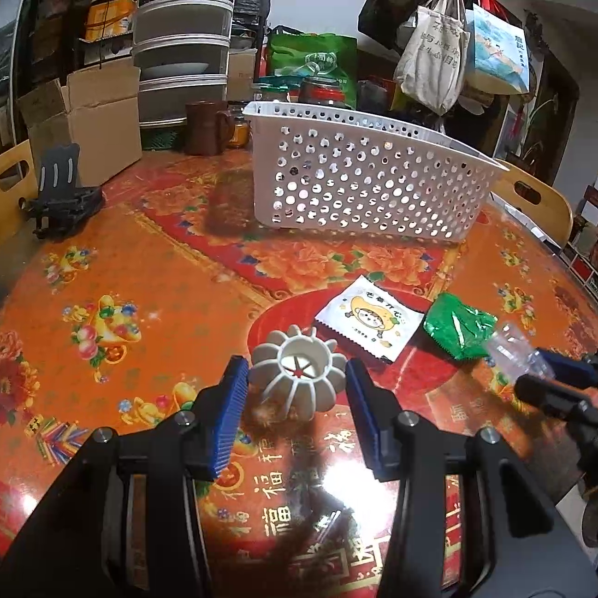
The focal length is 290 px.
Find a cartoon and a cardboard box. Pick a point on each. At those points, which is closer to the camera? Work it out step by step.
Cartoon: at (370, 319), depth: about 19.7 cm
Cardboard box: at (87, 119), depth: about 27.1 cm
Depths: 19.7 < 27.1
Answer: cartoon
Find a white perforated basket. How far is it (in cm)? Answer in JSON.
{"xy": [368, 183], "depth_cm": 24.7}
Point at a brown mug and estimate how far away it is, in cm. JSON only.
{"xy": [207, 126], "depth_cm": 46.5}
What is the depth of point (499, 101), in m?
0.755
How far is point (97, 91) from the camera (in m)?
0.266
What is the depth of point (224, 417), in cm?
8.1
